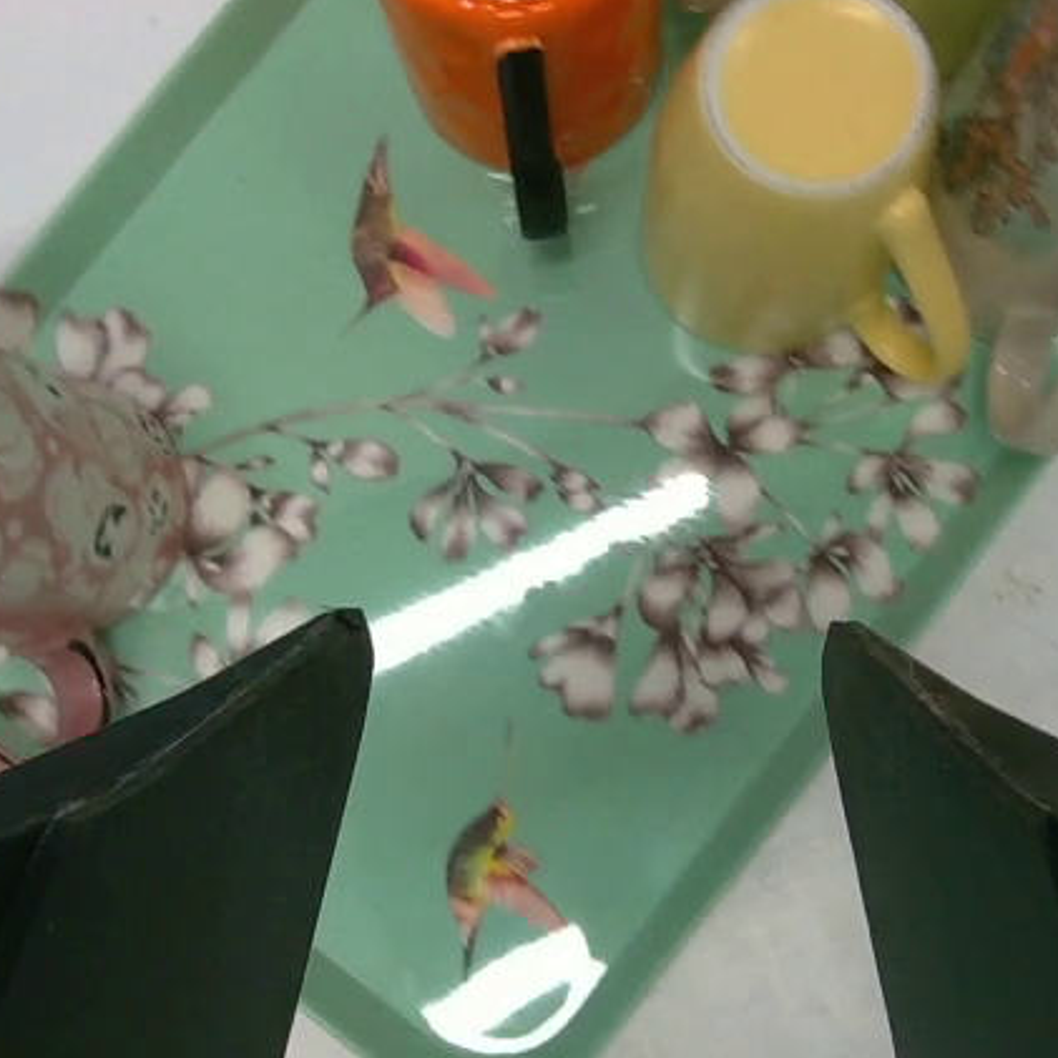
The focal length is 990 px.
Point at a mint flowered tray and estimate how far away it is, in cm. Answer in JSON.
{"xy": [604, 526], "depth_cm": 32.9}
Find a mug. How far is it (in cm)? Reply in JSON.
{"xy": [6, 501], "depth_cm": 23.3}
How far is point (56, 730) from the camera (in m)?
0.324
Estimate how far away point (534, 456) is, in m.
0.331
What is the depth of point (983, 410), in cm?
33.2
